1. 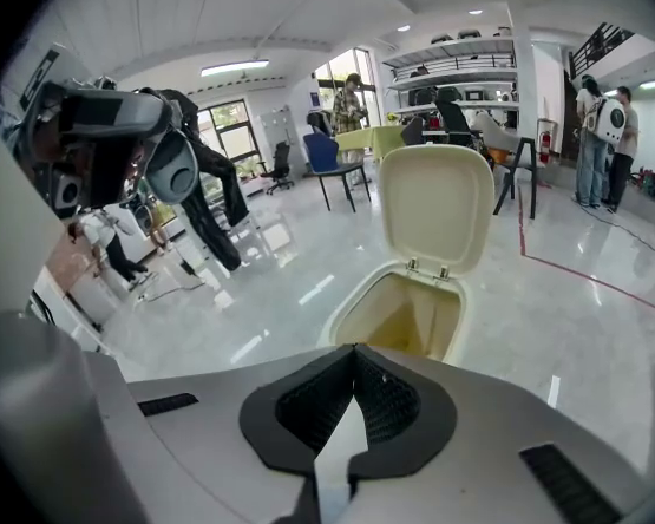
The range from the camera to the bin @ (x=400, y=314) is 0.5 metres.
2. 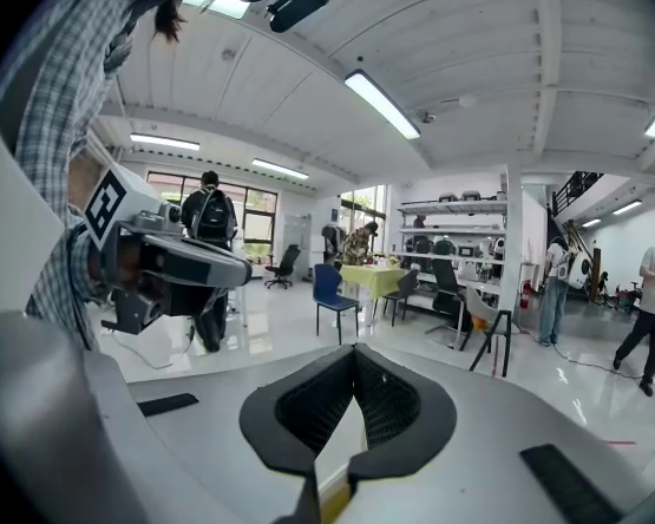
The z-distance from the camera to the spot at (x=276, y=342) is 1.8 metres.
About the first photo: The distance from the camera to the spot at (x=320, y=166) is 1.7 metres.
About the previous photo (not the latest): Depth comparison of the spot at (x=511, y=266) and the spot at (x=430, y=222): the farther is the spot at (x=511, y=266).
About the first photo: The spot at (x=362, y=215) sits 1.6 metres from the camera.
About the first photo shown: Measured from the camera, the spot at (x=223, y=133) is 3.8 metres away.
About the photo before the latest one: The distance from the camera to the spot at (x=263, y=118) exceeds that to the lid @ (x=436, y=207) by 3.3 metres.
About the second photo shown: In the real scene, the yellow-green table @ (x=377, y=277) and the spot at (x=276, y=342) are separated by 1.4 metres, point to point.
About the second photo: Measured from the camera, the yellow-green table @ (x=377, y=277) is 2.1 metres away.
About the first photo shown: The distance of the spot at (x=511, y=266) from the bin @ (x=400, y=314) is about 0.8 metres.
